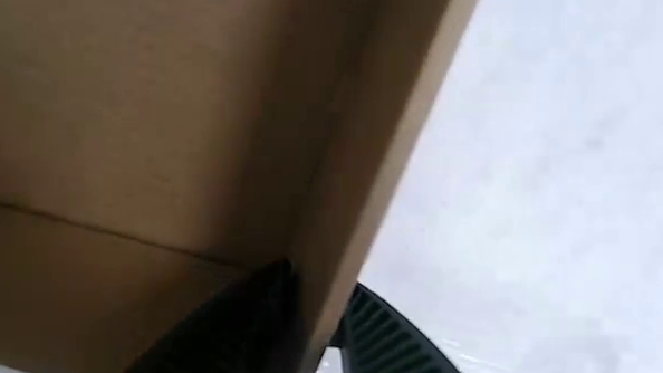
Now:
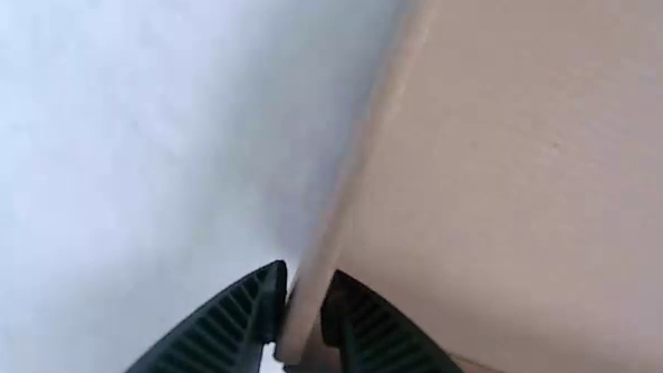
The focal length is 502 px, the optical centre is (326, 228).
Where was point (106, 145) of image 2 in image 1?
out of view
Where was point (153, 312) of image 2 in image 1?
out of view
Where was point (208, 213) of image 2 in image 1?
out of view
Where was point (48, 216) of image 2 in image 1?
out of view
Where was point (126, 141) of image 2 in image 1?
out of view
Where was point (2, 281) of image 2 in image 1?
out of view
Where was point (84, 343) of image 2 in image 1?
out of view
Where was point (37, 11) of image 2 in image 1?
out of view
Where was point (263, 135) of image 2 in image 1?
out of view
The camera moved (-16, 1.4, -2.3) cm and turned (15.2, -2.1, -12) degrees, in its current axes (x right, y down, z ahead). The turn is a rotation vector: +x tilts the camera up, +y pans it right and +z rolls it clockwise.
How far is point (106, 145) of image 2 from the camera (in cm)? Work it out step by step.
Match in image 1: out of view, so can't triangulate
Estimated depth ~ 17.7 cm
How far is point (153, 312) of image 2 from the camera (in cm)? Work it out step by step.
Match in image 1: out of view, so can't triangulate
Estimated depth ~ 18.1 cm
